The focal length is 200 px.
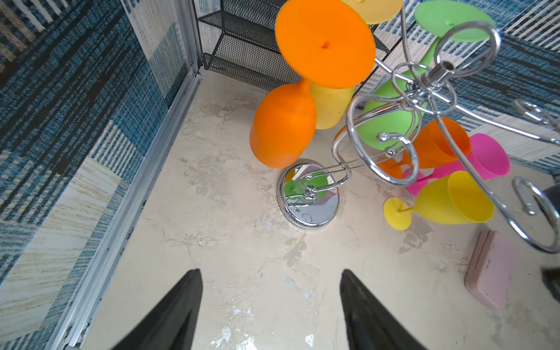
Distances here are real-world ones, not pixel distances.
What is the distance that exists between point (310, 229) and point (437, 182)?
0.822 ft

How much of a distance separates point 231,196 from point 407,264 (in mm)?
424

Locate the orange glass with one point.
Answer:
(283,126)

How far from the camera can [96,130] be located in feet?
1.048

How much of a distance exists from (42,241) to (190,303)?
0.355 metres

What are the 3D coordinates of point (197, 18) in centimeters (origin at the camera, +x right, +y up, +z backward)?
(-16.8, 32.6, -45.1)

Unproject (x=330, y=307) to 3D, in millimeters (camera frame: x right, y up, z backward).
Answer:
(118, -255, -387)

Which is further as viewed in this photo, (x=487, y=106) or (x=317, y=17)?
(x=487, y=106)

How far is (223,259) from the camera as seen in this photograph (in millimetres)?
385

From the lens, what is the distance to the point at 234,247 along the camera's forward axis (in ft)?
1.299

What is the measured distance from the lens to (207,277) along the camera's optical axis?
37.1 centimetres

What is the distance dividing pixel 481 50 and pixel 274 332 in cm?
67.0

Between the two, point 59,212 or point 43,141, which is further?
point 59,212

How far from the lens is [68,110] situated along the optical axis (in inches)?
10.55

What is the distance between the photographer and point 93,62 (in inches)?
11.12

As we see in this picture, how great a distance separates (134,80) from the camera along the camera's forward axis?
371 mm

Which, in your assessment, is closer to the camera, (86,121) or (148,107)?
(86,121)

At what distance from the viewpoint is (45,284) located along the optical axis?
304 millimetres
